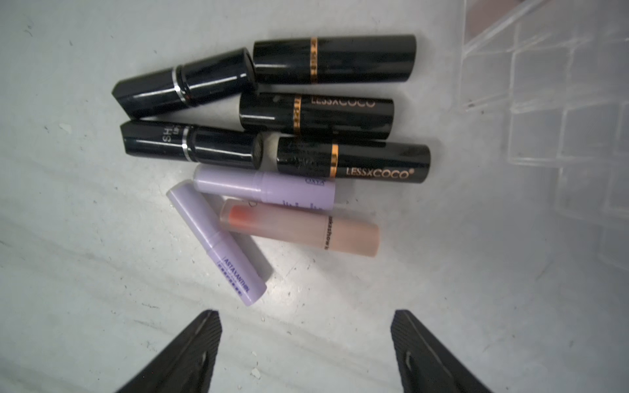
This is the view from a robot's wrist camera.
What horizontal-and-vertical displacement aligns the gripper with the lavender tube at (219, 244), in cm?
5.2 cm to the left and 0.4 cm up.

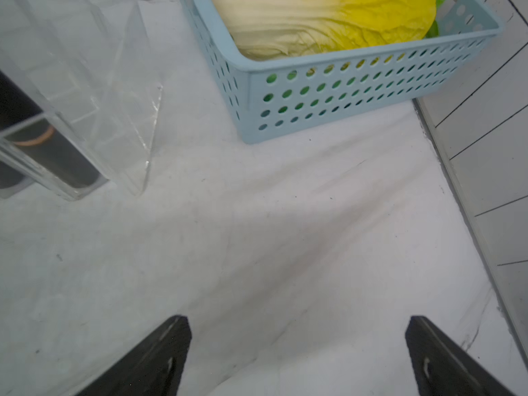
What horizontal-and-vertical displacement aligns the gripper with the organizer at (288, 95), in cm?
0.9 cm to the left and 7.6 cm up.

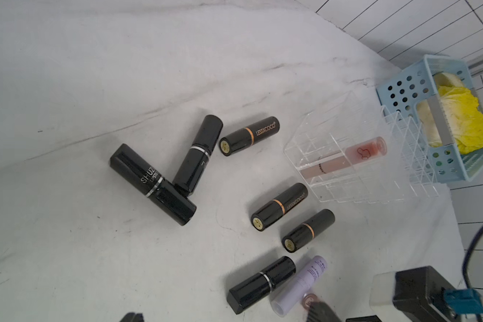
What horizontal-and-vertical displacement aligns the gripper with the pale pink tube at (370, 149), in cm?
15.7 cm to the right and 0.5 cm up.

